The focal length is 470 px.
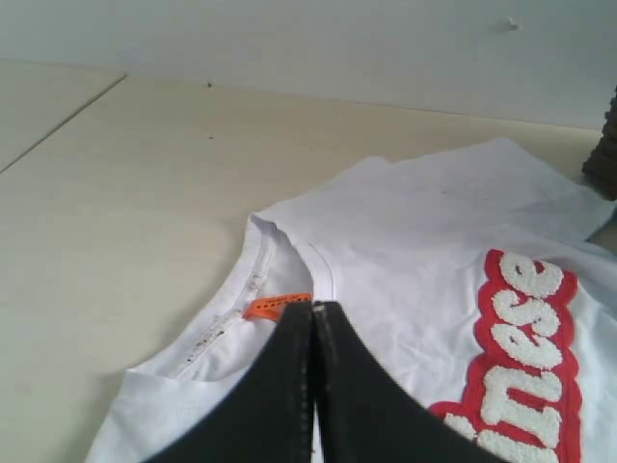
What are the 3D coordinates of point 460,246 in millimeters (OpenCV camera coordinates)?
(135, 32, 419)

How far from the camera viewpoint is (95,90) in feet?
2.170

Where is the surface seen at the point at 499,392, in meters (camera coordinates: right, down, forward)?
(0.120, 0.113, 0.299)

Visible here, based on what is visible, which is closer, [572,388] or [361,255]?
[572,388]

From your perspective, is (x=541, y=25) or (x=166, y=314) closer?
(x=166, y=314)

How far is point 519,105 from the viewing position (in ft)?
2.127

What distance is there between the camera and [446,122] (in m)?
0.644

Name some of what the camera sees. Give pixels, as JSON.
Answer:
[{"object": "small orange tag", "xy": [277, 306]}]

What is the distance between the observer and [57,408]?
0.279 meters

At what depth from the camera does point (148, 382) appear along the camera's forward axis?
28.8 cm

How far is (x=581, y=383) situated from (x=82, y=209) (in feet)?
1.373

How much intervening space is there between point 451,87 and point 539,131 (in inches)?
5.10

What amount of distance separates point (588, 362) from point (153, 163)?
1.410ft

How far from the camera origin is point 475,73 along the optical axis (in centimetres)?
63.1

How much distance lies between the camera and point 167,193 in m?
0.467

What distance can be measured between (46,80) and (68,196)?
0.316 meters

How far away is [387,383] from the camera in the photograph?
0.259 ft

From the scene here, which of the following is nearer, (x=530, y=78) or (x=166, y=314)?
(x=166, y=314)
